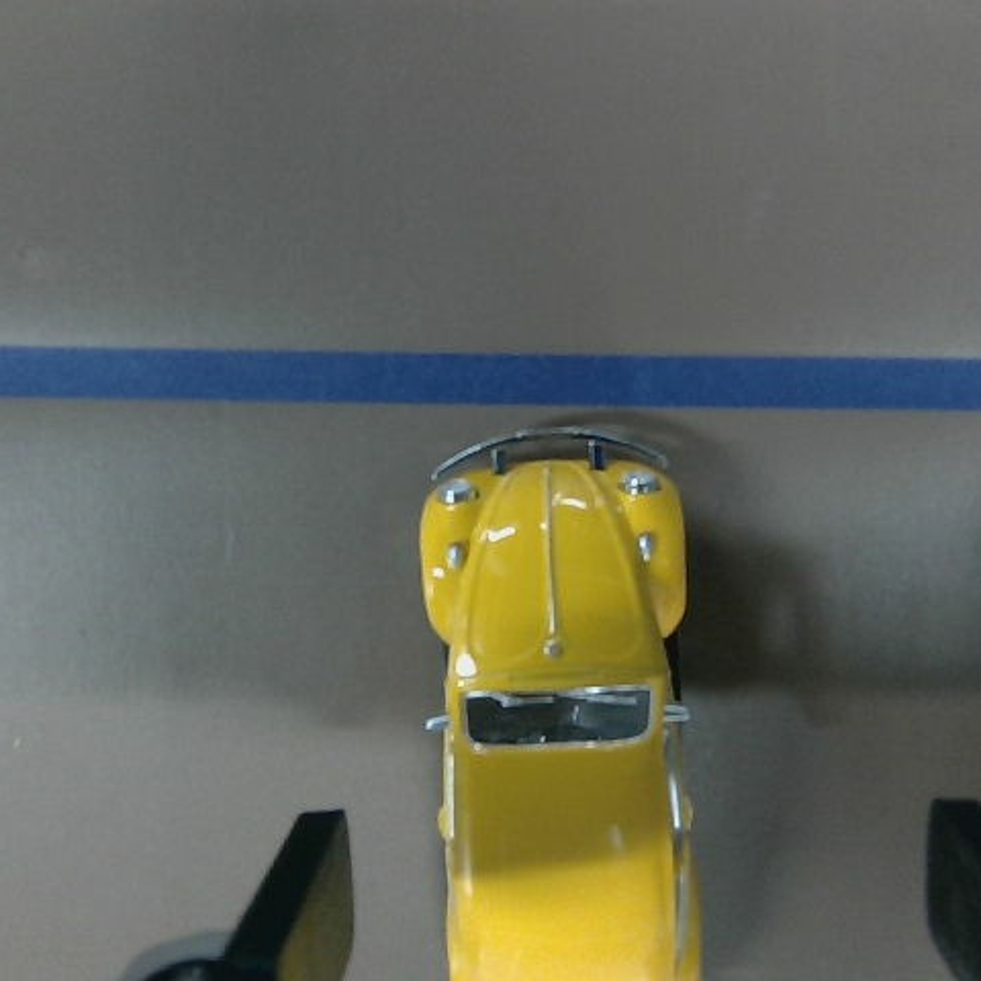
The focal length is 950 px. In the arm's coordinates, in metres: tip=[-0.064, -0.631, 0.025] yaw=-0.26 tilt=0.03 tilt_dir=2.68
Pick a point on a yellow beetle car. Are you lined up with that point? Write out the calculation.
Yellow beetle car: at (565, 757)
Where the gripper would land: (630, 833)
Error right in the picture ≈ -0.010 m
Error up in the picture ≈ 0.015 m
Picture right, in the arm's axes = (cos(yaw), sin(yaw)) = (cos(-0.26), sin(-0.26)) = (0.966, -0.257)
Picture up, in the arm's axes = (-sin(yaw), cos(yaw)) = (0.257, 0.966)
Move = error right × picture right + error up × picture up = -0.010 × (0.966, -0.257) + 0.015 × (0.257, 0.966) = (-0.006, 0.017) m
Goal = tip + move = (-0.064, -0.631) + (-0.006, 0.017) = (-0.070, -0.614) m
Length of the move = √((-0.006)² + 0.017²) = 0.018 m
Lined up (within 0.02 m)? 0.018 < 0.02, so yes
